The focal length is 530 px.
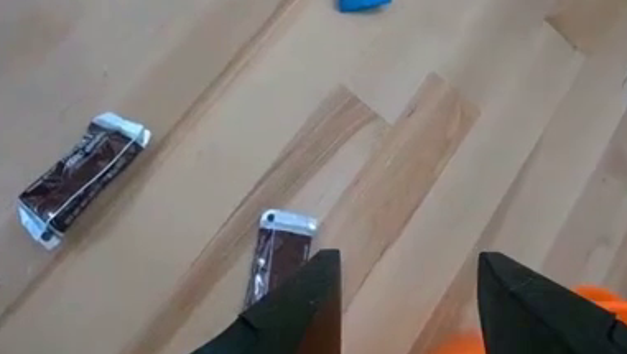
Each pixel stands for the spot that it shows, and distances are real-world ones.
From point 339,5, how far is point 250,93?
0.270 feet

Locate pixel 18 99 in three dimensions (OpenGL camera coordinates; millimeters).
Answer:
(-154, 41, -295)

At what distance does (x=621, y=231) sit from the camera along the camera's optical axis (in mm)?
351

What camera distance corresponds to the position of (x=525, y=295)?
3.21 inches

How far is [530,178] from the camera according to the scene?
345 millimetres

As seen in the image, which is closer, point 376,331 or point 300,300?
point 300,300

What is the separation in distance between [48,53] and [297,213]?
0.527 feet

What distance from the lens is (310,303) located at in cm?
8.0

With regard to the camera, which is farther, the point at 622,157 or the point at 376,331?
the point at 622,157

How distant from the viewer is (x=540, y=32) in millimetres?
368

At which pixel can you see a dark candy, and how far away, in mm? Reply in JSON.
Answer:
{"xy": [278, 256], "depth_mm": 294}

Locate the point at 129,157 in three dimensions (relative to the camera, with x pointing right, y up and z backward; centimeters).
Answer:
(-9.7, 1.0, -29.3)

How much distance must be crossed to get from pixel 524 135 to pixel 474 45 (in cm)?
7.0

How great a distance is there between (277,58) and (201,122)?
0.060 meters

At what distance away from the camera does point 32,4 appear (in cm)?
30.6

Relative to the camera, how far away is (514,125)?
0.349 m

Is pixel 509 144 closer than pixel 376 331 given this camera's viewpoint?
No

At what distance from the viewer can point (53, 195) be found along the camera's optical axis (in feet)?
0.911
